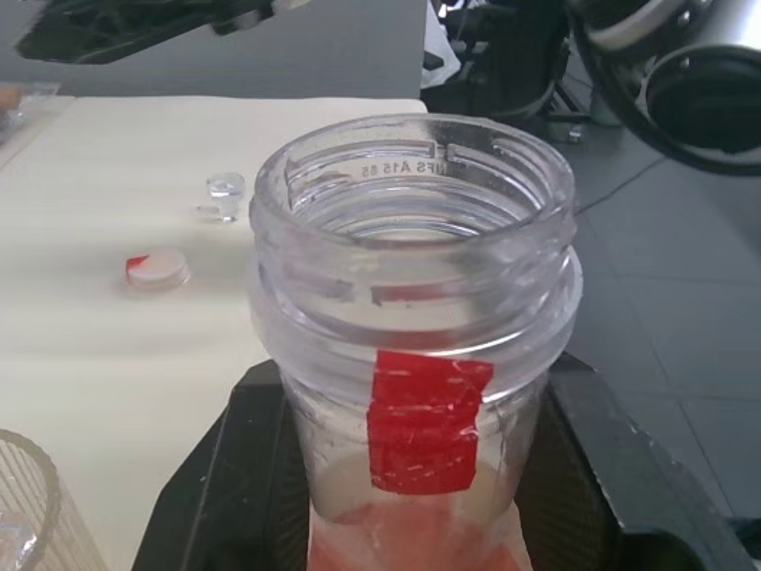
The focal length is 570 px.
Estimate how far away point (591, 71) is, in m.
0.28
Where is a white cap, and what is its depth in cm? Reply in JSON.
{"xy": [163, 269], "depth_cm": 35.8}
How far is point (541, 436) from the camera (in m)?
0.07
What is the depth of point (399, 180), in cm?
7.7
